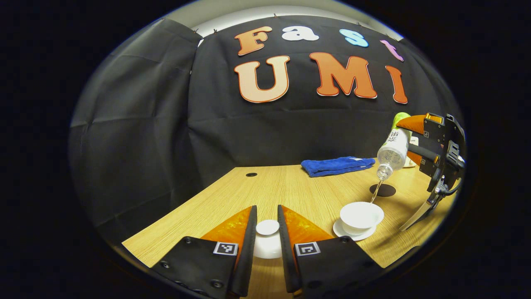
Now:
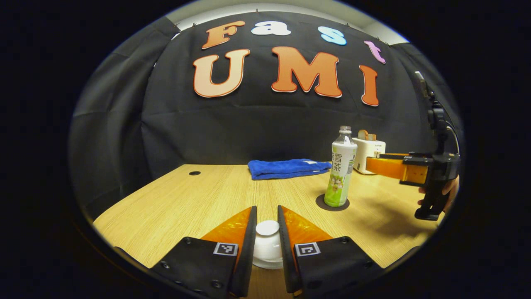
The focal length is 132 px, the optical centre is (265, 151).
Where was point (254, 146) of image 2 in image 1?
[306, 147]
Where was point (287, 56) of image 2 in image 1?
[324, 62]
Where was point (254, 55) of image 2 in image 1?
[293, 61]
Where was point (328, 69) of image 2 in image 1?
[362, 72]
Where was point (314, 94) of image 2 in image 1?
[354, 96]
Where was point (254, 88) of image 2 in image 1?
[300, 93]
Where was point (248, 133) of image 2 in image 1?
[300, 135]
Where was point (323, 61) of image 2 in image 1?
[356, 64]
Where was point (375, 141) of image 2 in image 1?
[411, 137]
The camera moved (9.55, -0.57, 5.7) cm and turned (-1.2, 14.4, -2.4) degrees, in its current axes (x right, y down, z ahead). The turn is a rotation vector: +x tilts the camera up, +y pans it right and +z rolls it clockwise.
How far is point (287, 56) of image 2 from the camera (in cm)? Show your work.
Same point in image 1: (324, 62)
Lens distortion: too large to triangulate
Depth ≈ 50.7 cm
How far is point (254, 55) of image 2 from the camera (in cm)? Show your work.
Same point in image 1: (293, 61)
Lens distortion: too large to triangulate
Depth ≈ 51.0 cm
